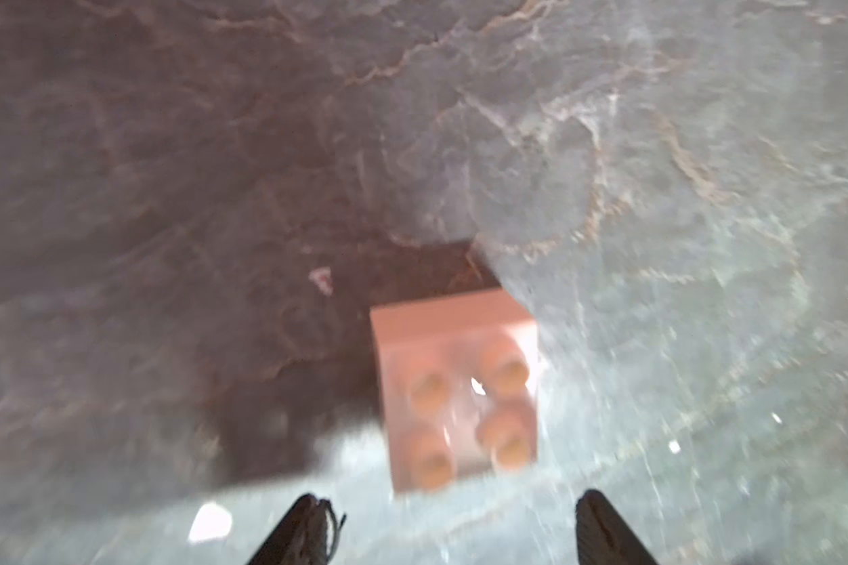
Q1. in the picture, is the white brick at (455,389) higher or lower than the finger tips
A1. higher

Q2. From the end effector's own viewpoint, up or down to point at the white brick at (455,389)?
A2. up

